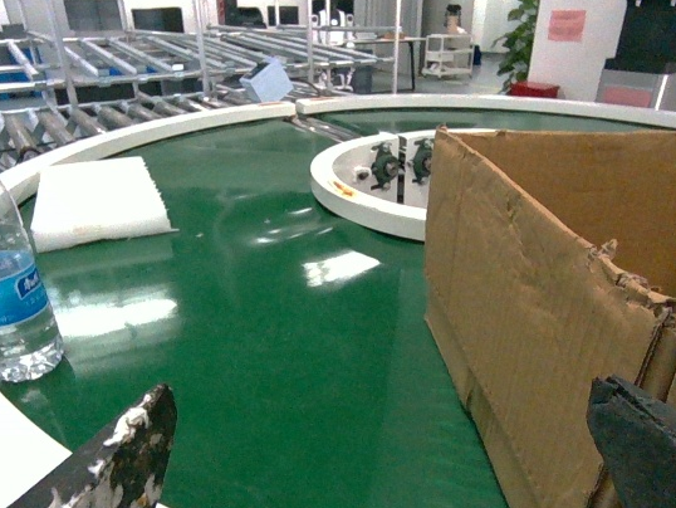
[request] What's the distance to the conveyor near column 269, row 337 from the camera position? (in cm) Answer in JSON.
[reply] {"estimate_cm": 50.8}
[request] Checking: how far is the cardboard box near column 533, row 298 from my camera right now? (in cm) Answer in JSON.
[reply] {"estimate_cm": 26.8}
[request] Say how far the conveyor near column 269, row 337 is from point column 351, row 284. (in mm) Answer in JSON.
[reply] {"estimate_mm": 135}
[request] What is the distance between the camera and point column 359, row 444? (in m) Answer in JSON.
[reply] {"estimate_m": 0.378}
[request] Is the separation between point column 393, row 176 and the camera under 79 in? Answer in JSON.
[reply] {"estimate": true}
